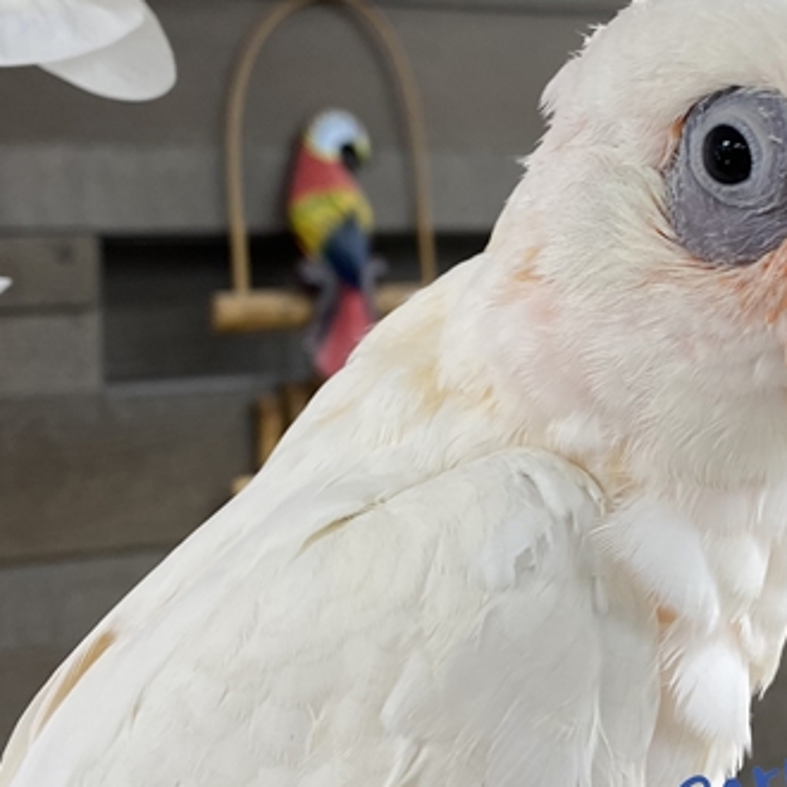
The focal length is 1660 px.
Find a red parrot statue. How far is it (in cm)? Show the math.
Pixel: (335, 232)
Edges: (327, 108), (339, 368)
Apparent span = √((339 − 327)² + (368 − 108)²) = 260 px
Physical span ≈ 18.0 cm
Depth = focal length × physical span ÷ apparent span = 1660 × 18.0 ÷ 260 = 114.9 cm
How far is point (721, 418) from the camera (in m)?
0.578
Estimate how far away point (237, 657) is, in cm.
57.9
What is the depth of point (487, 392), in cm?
61.5
